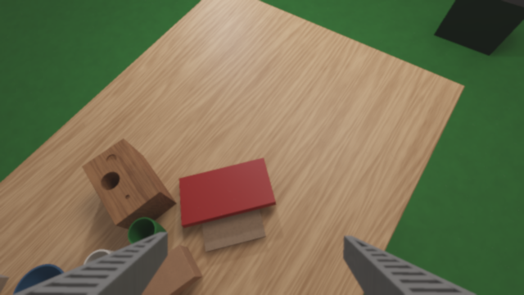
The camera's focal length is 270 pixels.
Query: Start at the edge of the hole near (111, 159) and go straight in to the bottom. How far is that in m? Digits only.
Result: 0.004
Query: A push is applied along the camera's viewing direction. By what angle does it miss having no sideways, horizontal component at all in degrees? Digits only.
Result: 26
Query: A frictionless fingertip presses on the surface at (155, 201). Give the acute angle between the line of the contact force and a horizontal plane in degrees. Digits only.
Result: 0
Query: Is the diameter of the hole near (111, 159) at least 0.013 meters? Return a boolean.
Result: True
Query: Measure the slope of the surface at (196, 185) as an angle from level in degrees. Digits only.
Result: 9
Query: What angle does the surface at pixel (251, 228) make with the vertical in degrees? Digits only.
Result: 90
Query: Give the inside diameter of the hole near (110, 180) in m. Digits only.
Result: 0.032
